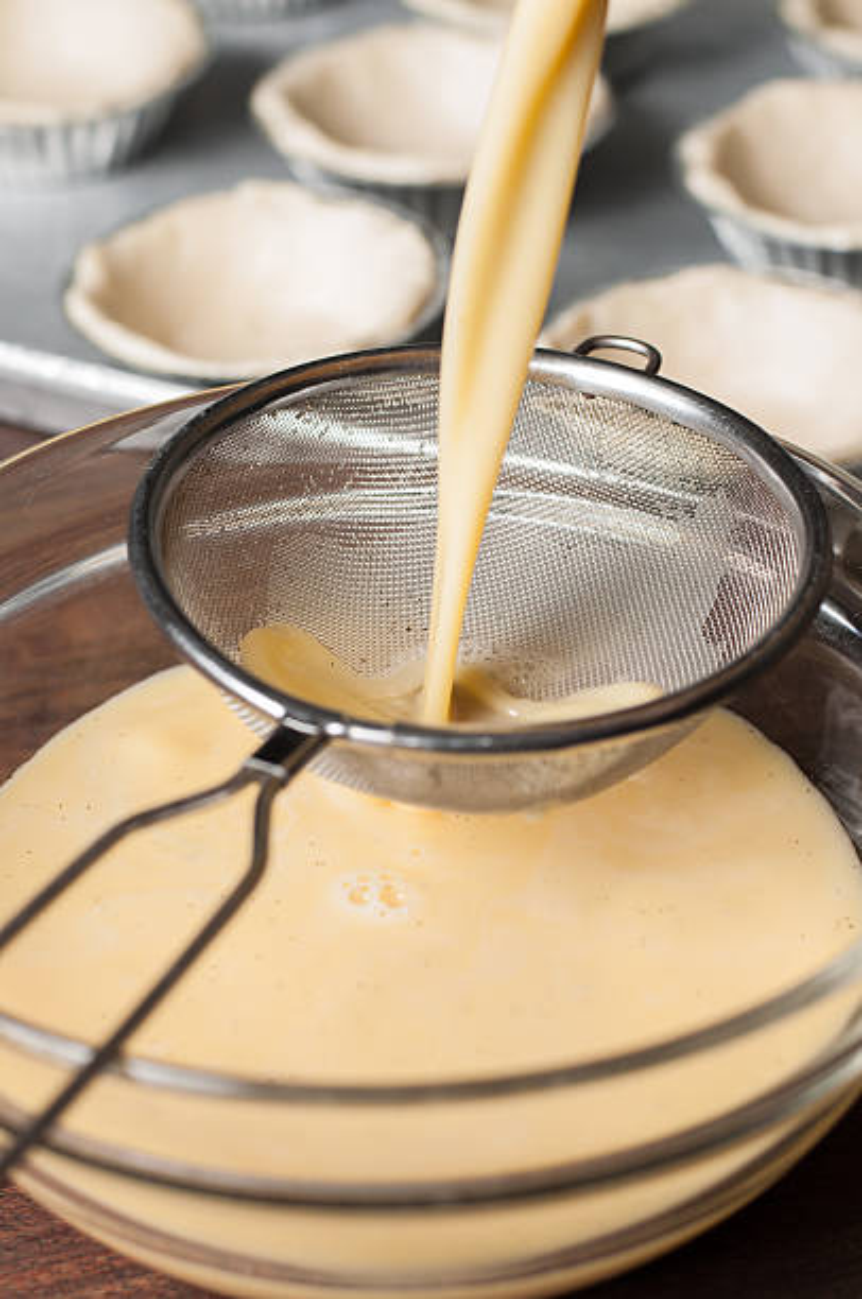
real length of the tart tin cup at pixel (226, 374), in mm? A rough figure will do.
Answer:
I'd guess 111mm.
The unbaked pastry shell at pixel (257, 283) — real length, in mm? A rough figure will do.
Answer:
It measures roughly 121mm.
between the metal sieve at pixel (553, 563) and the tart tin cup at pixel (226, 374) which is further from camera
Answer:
I'd go with the tart tin cup.
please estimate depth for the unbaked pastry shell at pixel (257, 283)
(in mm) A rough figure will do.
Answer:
845mm, roughly.
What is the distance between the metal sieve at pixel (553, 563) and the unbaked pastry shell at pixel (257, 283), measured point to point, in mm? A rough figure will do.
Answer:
It's about 270mm.
